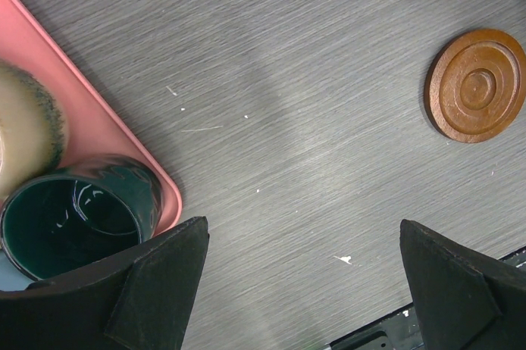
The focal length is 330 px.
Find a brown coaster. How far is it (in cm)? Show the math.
Location: (477, 85)
Endpoints: (445, 133), (510, 36)
Apparent size = √((510 − 445)² + (133 − 36)²) = 117 px
Actual size ≈ 10.9 cm
Distance from the camera = focal length × actual size / apparent size = 330 × 10.9 / 117 = 30.7 cm
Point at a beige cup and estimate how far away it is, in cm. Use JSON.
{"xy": [28, 125], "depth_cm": 21.0}
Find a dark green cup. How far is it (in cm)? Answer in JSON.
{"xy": [82, 212], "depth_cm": 29.0}
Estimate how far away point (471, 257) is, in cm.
9.4
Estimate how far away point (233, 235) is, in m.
0.338
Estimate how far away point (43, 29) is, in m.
0.251
